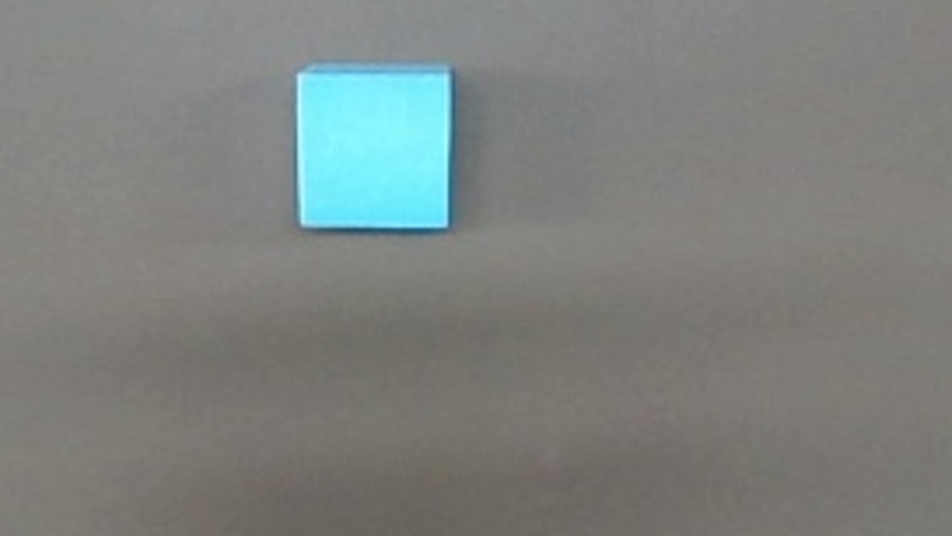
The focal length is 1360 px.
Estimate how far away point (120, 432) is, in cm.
62.3
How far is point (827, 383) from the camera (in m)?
0.614
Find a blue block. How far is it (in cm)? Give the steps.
Location: (372, 120)
Endpoints: (374, 64), (374, 229)
Size in the image = 229 - 64 = 165 px
True size ≈ 6.5 cm
Depth = focal length × true size / size in the image = 1360 × 6.5 / 165 = 53.6 cm
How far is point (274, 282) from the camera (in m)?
0.607
